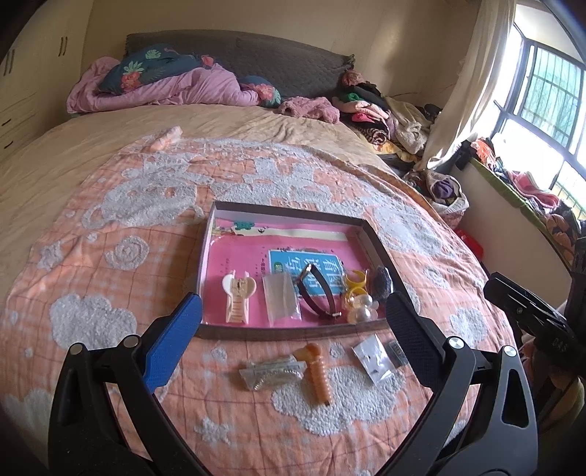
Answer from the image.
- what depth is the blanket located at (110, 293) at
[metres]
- about 0.221 m
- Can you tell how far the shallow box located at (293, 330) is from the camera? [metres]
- about 0.235 m
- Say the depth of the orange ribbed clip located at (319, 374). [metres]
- about 0.218 m
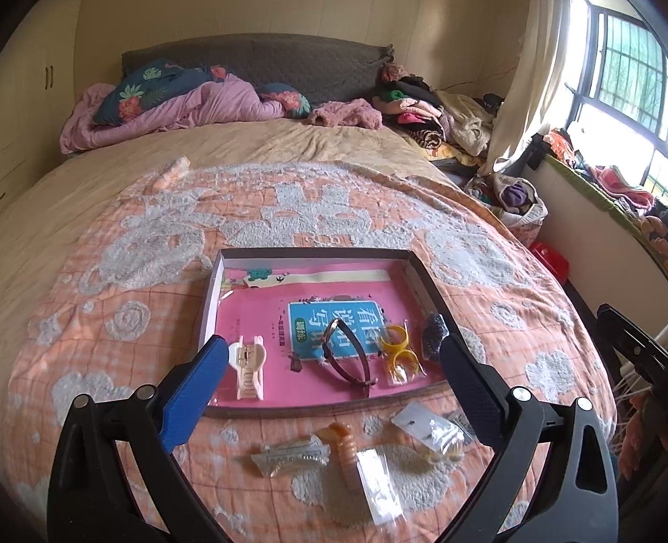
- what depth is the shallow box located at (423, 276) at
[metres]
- about 0.389 m
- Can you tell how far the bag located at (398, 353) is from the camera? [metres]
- about 0.297 m
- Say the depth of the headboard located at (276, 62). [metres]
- about 1.401 m
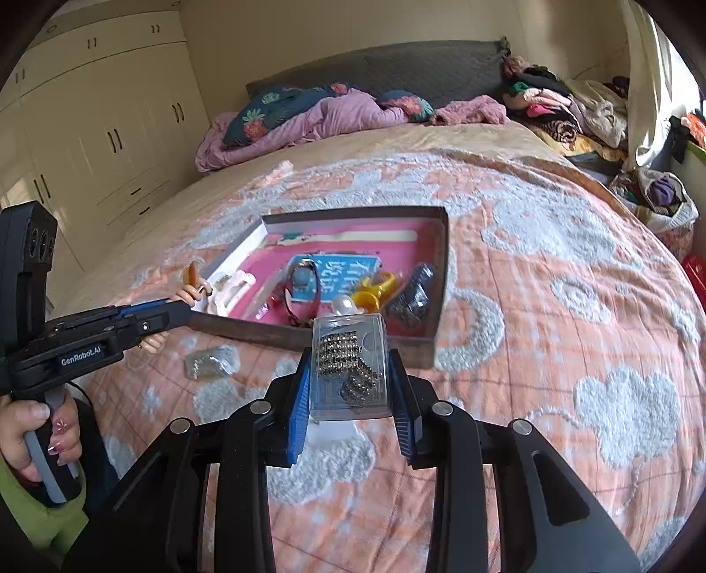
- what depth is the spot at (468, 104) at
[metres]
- about 1.104 m
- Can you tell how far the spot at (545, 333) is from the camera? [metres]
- about 0.193 m
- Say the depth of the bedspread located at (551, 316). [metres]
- about 0.203 m
